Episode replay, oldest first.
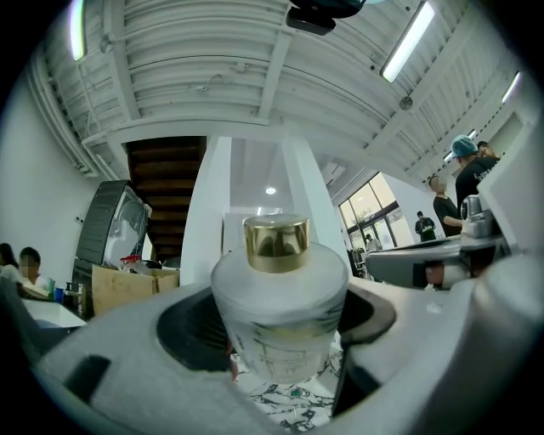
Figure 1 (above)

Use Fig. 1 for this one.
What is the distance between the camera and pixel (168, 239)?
roughly 6.8ft
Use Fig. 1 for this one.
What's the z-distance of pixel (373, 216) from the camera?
roughly 17.2ft
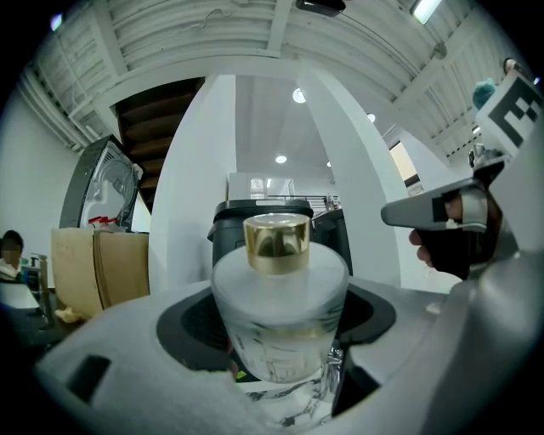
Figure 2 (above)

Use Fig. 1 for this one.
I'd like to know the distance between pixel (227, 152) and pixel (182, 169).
roughly 3.1ft
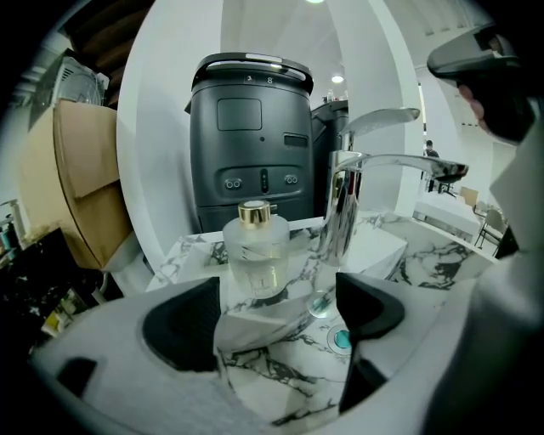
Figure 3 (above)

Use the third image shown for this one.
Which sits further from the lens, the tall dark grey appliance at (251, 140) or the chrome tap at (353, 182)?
the tall dark grey appliance
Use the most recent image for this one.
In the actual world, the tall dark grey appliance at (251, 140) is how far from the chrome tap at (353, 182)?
roughly 1.4ft
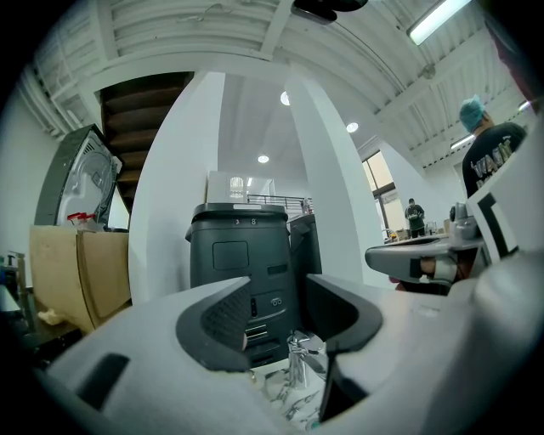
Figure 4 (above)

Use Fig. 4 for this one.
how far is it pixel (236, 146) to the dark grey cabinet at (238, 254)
roughly 18.3ft
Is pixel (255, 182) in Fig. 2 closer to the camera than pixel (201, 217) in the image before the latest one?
no
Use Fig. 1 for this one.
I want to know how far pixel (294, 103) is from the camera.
roughly 4.1ft
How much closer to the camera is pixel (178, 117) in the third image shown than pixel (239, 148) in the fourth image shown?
14.9ft
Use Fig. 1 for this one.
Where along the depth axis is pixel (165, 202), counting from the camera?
roughly 5.5ft
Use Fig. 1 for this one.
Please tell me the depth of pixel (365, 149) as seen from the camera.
roughly 6.0ft
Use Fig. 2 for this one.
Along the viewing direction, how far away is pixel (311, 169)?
roughly 21.1ft
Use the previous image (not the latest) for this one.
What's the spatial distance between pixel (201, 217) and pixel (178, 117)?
roughly 1.9ft
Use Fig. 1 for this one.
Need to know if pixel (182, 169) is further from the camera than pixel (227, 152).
no
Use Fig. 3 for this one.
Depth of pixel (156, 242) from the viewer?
roughly 1.2ft
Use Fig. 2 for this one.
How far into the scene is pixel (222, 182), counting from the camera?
roughly 4.9ft
